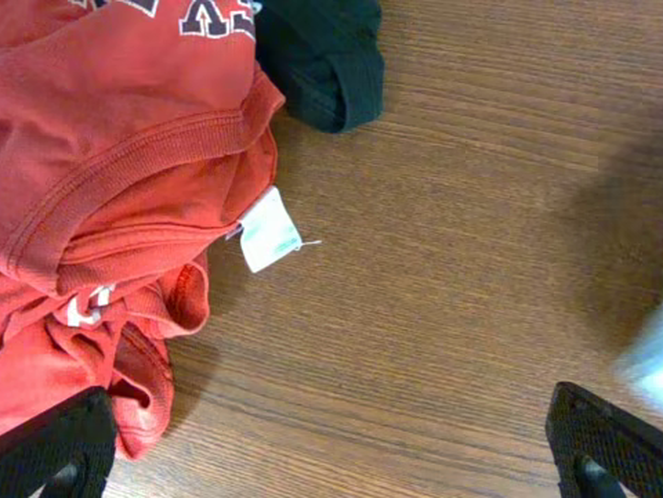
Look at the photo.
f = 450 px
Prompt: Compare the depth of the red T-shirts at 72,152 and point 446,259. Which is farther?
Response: Measured from the camera, the farther of the red T-shirts at 72,152 and point 446,259 is point 446,259.

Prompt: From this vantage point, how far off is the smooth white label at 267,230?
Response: The distance from the camera to the smooth white label at 267,230 is 24.6 cm.

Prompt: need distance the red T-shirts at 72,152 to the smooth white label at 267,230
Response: A straight line from the red T-shirts at 72,152 to the smooth white label at 267,230 would be 9.8 cm long.

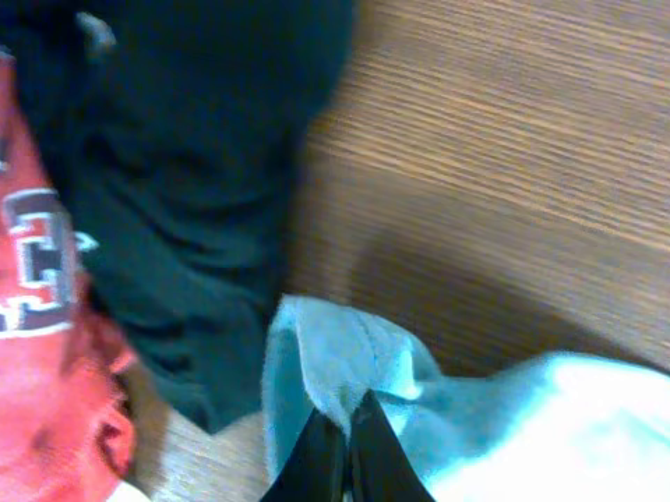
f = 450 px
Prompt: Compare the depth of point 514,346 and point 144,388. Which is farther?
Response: Measured from the camera, the farther of point 514,346 and point 144,388 is point 144,388.

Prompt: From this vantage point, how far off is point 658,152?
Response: The distance from the camera to point 658,152 is 14.5 cm.

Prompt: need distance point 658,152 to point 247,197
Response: A straight line from point 658,152 to point 247,197 would be 13.7 cm long.

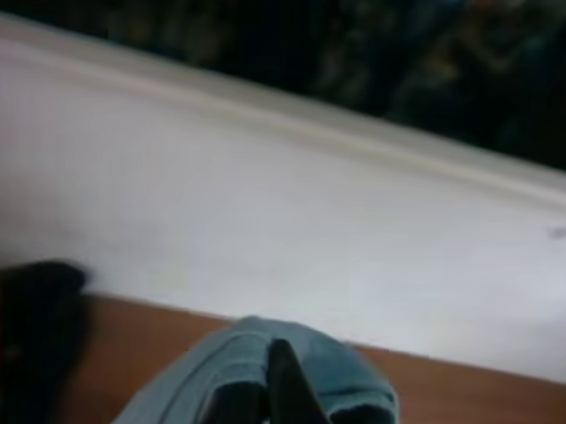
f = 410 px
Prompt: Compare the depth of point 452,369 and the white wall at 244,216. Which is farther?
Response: Measured from the camera, the farther of point 452,369 and the white wall at 244,216 is point 452,369.

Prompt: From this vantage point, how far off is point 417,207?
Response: The distance from the camera to point 417,207 is 53.7 cm.

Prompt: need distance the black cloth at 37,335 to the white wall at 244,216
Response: A straight line from the black cloth at 37,335 to the white wall at 244,216 would be 31.7 cm long.

